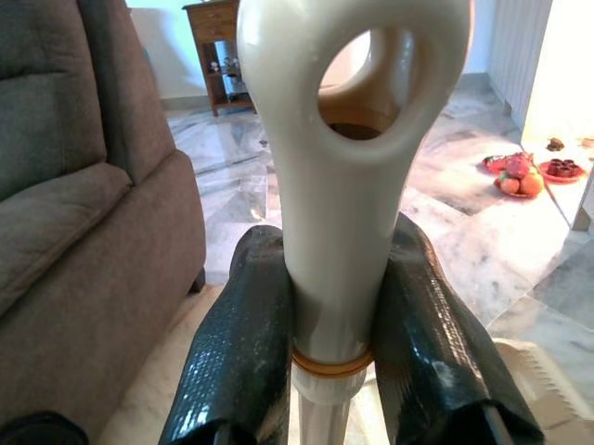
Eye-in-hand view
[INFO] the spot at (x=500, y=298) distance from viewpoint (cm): 101.9
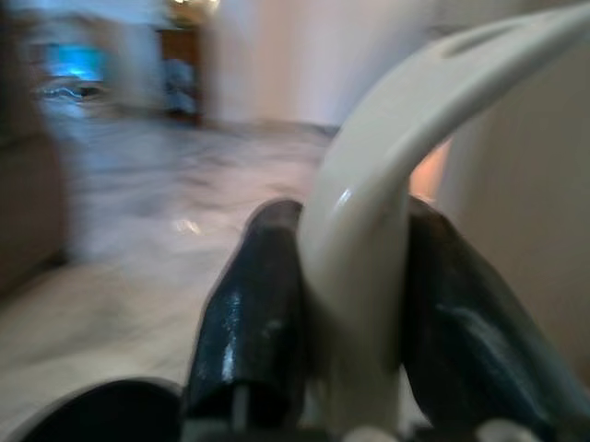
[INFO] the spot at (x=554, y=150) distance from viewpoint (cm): 80.3
